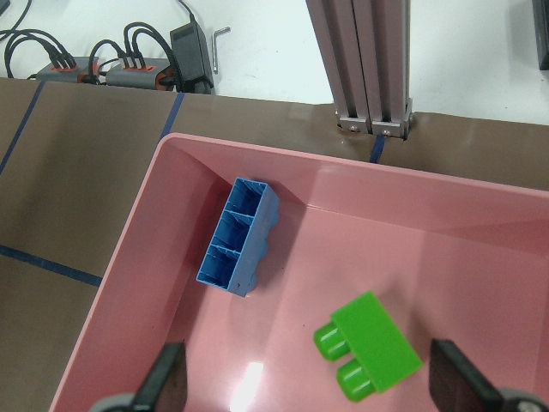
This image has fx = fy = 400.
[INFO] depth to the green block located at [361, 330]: 0.30m
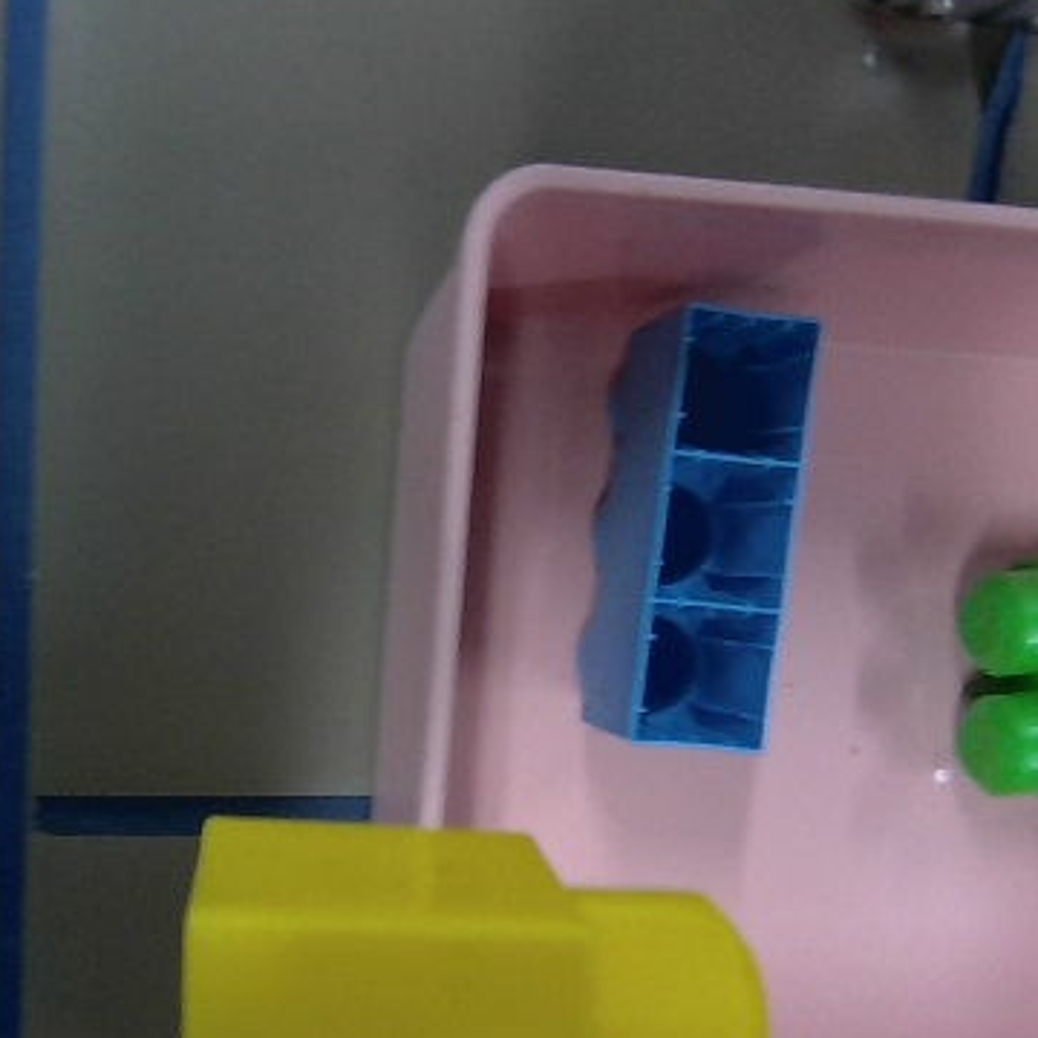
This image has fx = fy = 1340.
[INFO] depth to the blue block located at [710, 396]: 0.30m
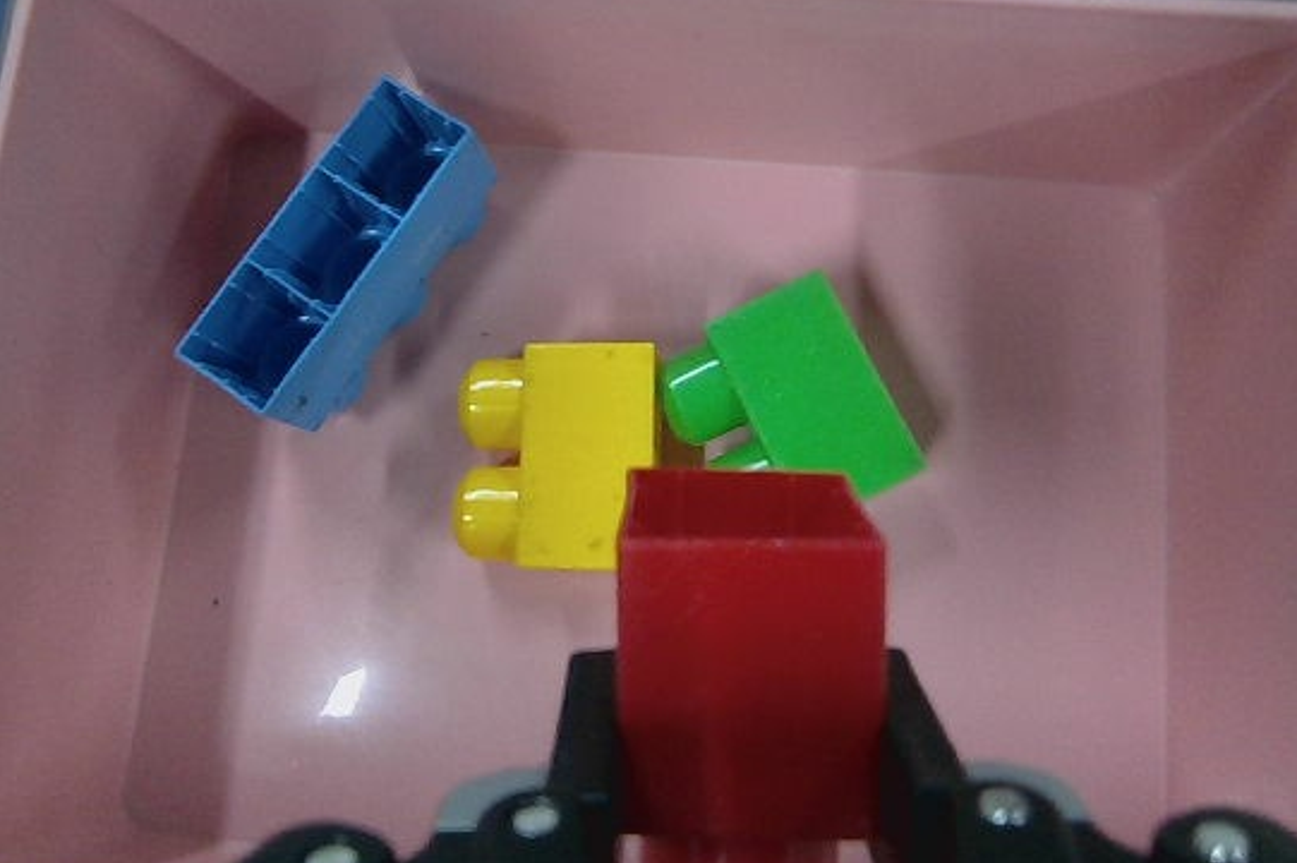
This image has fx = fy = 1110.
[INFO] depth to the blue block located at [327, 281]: 0.33m
